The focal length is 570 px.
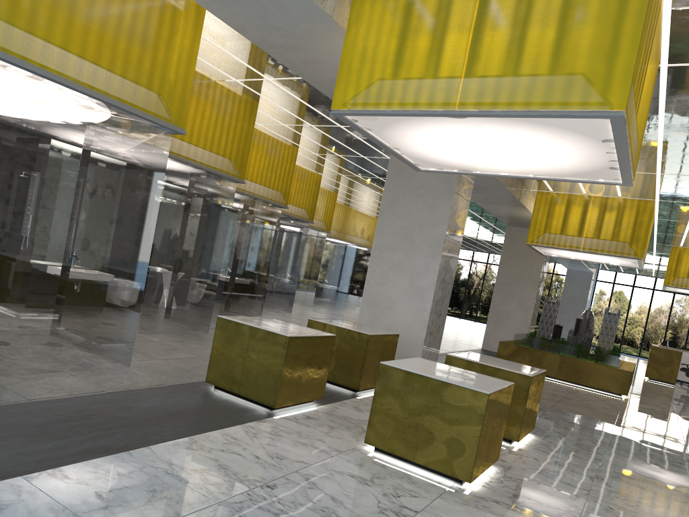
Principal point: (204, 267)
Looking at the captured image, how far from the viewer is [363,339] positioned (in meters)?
10.5

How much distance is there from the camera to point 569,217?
1806cm

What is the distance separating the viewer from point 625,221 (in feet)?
56.3

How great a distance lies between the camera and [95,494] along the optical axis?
4.74 meters

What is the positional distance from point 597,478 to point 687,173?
9292 millimetres

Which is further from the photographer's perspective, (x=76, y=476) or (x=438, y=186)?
(x=438, y=186)

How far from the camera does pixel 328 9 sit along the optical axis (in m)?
7.29

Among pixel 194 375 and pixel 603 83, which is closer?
pixel 603 83

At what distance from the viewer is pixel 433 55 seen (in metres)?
6.55

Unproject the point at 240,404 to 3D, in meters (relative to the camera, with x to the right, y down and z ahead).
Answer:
(0.51, 2.00, 8.34)

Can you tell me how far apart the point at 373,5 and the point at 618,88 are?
113 inches

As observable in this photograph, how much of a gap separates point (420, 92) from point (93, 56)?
4.16m

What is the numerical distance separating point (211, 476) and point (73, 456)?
1338 mm

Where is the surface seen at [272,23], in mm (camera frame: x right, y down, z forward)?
(948, -3364, 7919)

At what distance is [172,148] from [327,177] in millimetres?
13436

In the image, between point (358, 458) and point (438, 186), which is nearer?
point (358, 458)

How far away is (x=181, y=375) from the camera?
9.41 m

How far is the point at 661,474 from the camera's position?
8.97 metres

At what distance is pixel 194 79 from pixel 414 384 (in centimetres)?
815

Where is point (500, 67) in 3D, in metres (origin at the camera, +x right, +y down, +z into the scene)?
(3.15, -2.12, 6.10)

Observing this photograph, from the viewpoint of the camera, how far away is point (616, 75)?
5.47 meters

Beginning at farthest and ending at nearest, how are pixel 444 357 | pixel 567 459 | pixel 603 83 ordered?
pixel 444 357
pixel 567 459
pixel 603 83

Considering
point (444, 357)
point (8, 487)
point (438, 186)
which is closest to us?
point (8, 487)
